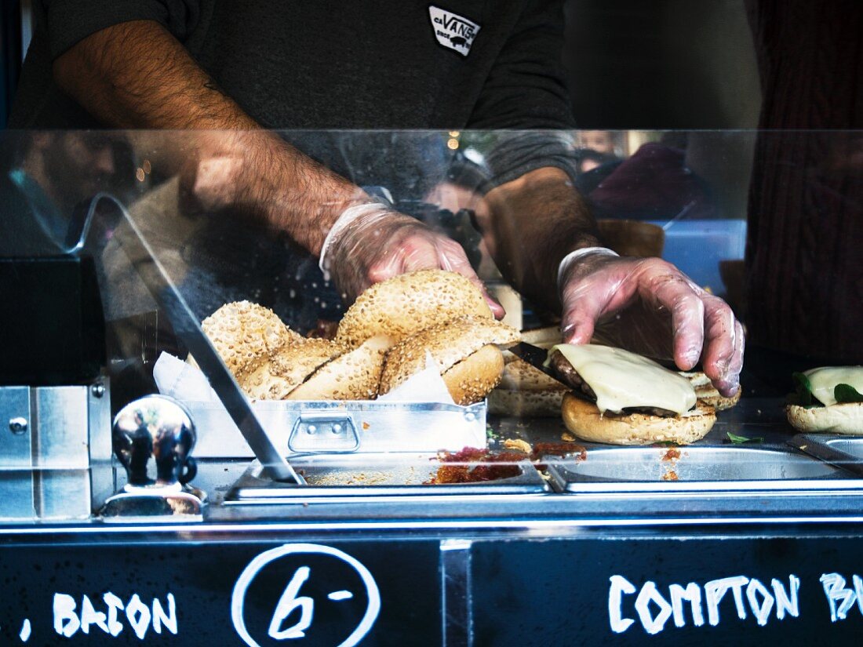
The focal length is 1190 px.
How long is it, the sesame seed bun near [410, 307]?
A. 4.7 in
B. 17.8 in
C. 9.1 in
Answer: A.
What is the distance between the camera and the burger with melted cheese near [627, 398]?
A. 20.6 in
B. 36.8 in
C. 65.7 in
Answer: B.
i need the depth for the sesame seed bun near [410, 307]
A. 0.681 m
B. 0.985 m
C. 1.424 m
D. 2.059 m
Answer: B.
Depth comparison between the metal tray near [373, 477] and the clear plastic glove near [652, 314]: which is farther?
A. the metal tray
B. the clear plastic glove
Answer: B.
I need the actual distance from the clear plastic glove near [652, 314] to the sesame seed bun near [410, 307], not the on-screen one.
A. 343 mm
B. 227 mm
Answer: B.
